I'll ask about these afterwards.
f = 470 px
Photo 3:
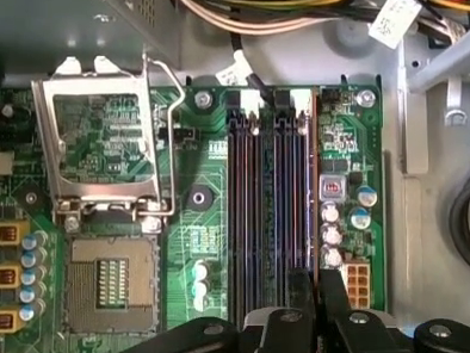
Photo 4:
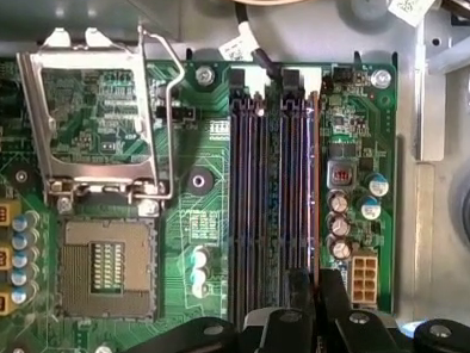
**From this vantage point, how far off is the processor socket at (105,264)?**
Approximately 19.6 centimetres

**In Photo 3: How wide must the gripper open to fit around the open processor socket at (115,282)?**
Approximately 4.0 centimetres

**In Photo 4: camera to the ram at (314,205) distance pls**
Approximately 18.4 centimetres

